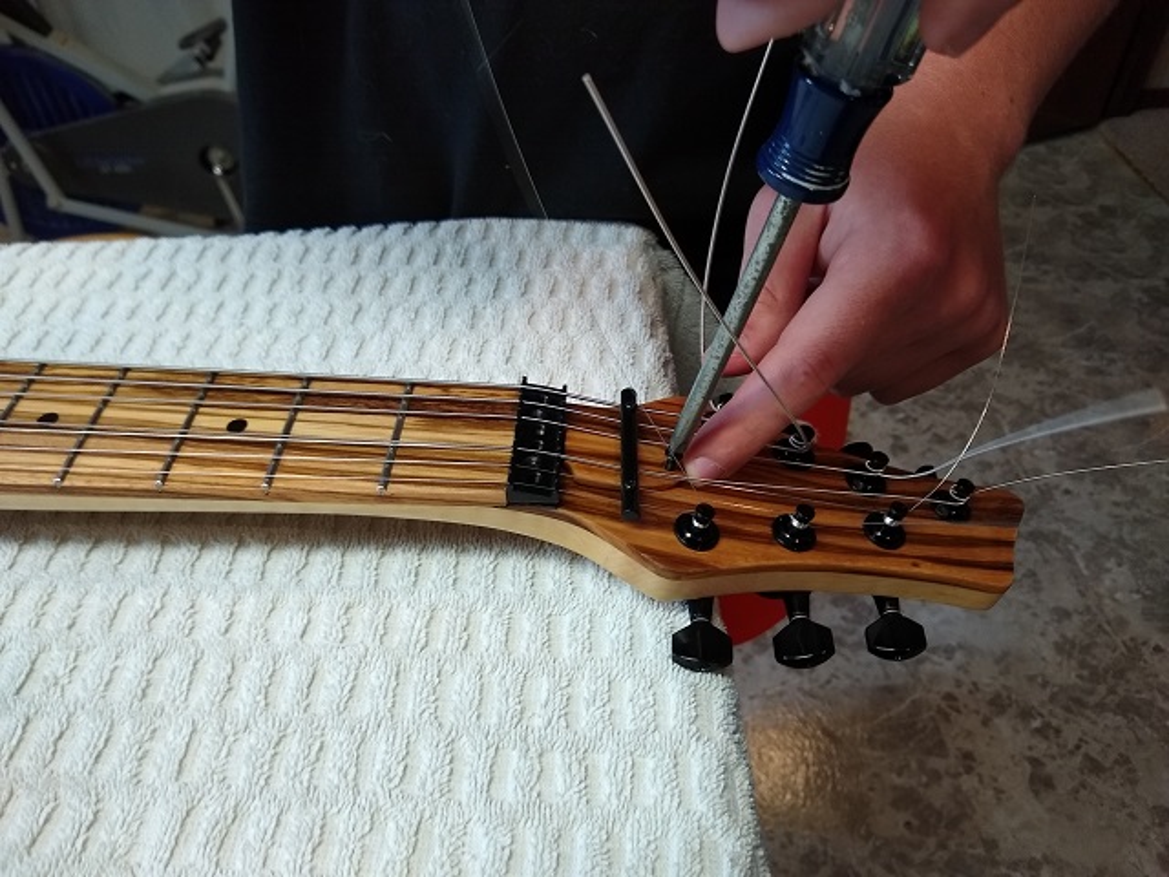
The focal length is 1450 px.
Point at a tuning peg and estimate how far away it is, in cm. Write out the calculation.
Location: (702, 640)
Edge pixels: (696, 600), (705, 671)
Size in pixels = √((705 - 696)² + (671 - 600)²) = 72 px
Real size ≈ 2.2 cm
Distance from the camera = focal length · real size / size in pixels = 1450 · 2.2 / 72 = 44.3 cm
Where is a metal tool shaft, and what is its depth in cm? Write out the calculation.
Location: (735, 320)
Edge pixels: (671, 459), (789, 200)
Size in pixels = √((789 - 671)² + (459 - 200)²) = 285 px
Real size ≈ 7.8 cm
Distance from the camera = focal length · real size / size in pixels = 1450 · 7.8 / 285 = 39.7 cm
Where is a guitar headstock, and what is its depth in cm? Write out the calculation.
Location: (788, 538)
Edge pixels: (547, 512), (1011, 563)
Size in pixels = √((1011 - 547)² + (563 - 512)²) = 467 px
Real size ≈ 14.9 cm
Distance from the camera = focal length · real size / size in pixels = 1450 · 14.9 / 467 = 46.3 cm
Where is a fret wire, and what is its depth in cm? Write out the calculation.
Location: (88, 430)
Edge pixels: (55, 486), (123, 369)
Size in pixels = √((123 - 55)² + (486 - 369)²) = 135 px
Real size ≈ 4.5 cm
Distance from the camera = focal length · real size / size in pixels = 1450 · 4.5 / 135 = 48.3 cm
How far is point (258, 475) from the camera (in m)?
0.464
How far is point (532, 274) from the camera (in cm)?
55.5
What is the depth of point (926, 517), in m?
0.468
